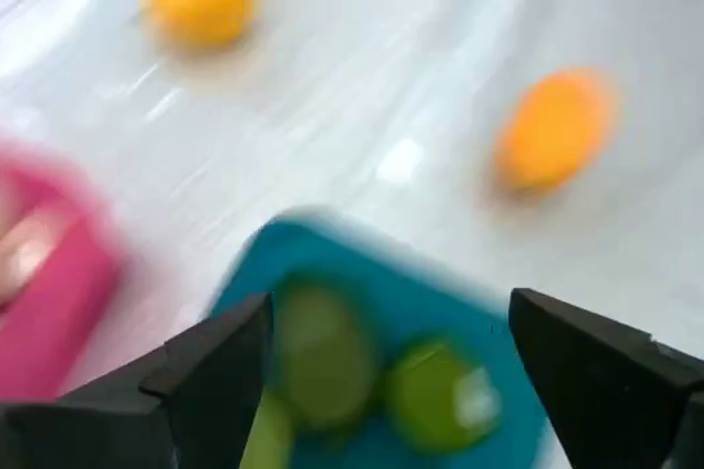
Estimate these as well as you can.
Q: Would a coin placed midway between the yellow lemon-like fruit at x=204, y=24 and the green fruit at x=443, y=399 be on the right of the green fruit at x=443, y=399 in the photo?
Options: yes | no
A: no
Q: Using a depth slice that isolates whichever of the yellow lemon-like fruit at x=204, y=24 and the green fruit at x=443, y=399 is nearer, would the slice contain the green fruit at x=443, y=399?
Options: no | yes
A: yes
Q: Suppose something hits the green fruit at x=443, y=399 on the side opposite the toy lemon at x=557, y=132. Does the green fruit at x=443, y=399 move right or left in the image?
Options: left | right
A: right
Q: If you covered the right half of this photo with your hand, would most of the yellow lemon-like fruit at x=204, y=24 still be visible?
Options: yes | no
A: yes
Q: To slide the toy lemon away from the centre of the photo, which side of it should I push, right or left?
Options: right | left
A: left
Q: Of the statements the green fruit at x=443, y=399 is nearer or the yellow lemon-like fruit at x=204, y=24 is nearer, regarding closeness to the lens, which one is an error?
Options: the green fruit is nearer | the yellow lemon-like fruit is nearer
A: the yellow lemon-like fruit is nearer
